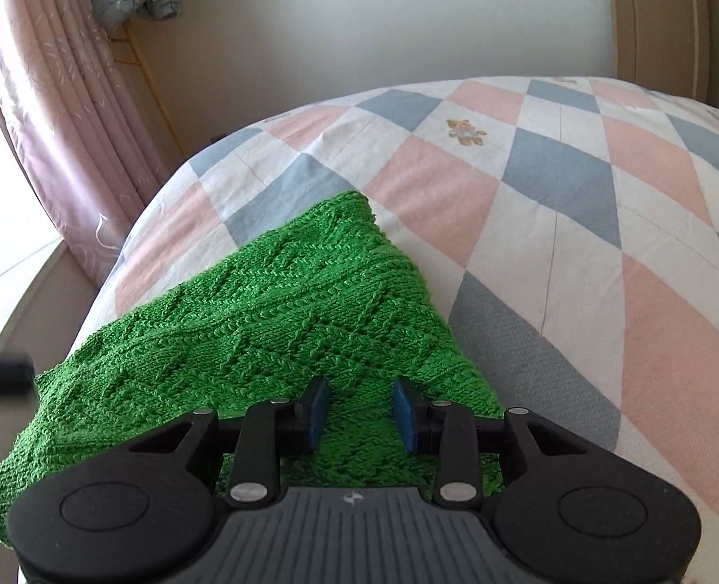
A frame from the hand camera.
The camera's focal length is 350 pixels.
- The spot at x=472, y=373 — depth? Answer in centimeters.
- 13.2 cm
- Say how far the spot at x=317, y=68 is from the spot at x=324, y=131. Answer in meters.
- 1.055 m
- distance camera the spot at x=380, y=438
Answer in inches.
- 4.7 in
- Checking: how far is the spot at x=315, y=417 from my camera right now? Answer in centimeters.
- 9.9 cm
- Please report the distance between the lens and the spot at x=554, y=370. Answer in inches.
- 6.9 in
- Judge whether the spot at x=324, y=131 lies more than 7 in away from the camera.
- yes
